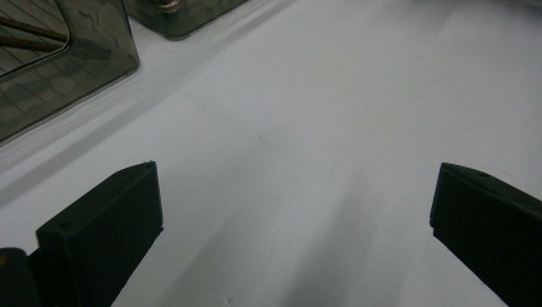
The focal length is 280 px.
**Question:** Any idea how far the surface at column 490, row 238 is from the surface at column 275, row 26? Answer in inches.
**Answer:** 8.5 in.

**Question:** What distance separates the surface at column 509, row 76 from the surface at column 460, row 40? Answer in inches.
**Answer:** 2.1 in.

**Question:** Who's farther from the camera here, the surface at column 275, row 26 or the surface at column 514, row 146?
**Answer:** The surface at column 275, row 26.

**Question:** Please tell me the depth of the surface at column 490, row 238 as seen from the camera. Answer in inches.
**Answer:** 2.7 in.

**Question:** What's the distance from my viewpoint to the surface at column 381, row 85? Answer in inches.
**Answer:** 8.1 in.

